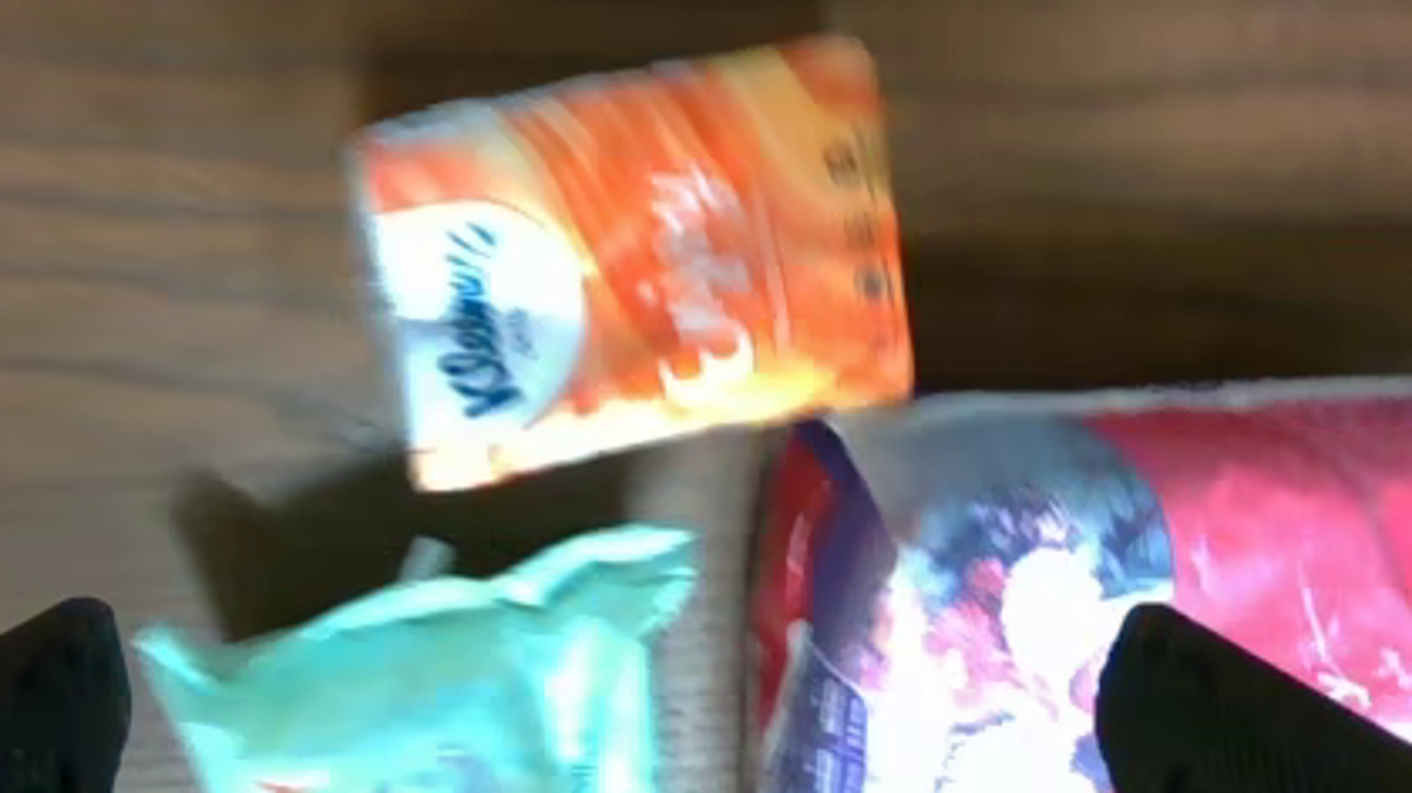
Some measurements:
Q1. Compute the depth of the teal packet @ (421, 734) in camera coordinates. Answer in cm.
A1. 14.9 cm.

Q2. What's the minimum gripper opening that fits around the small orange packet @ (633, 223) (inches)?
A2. 1.9 in.

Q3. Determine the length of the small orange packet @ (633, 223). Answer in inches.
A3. 2.8 in.

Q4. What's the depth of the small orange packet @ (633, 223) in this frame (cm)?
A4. 14.4 cm.

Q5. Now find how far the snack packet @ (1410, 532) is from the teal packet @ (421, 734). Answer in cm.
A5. 12.9 cm.

